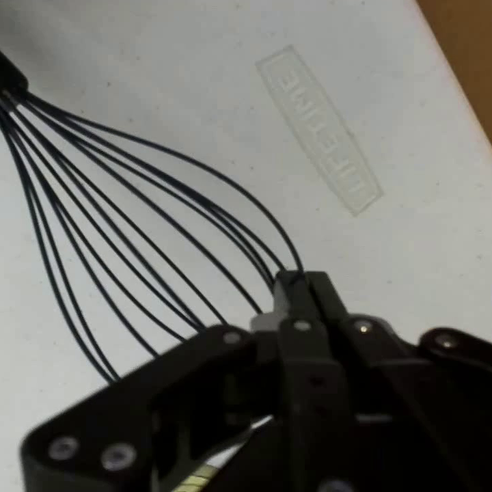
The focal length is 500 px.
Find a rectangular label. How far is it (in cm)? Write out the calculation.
Pixel: (319, 129)
Edges: (273, 54), (368, 206)
Apparent span = √((368 − 273)² + (206 − 54)²) = 179 px
Real span ≈ 7.8 cm
Depth = focal length × real span ÷ apparent span = 500 × 7.8 ÷ 179 = 21.8 cm
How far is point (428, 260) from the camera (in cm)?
23.4
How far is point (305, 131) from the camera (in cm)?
21.3
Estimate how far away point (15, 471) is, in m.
0.077
